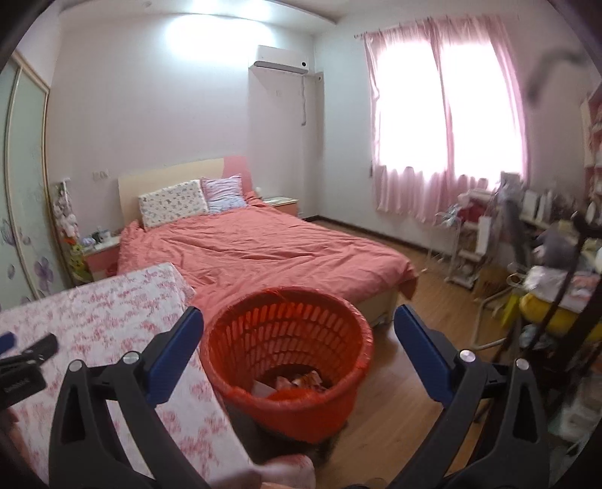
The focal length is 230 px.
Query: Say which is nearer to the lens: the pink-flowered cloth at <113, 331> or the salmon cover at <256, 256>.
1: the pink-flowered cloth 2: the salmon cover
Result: 1
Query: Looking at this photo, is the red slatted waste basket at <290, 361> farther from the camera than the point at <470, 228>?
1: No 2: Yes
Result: 1
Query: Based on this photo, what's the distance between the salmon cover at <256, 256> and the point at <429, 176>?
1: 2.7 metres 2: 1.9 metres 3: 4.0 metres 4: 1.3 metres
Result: 2
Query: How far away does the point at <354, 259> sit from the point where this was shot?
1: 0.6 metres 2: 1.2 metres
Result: 2
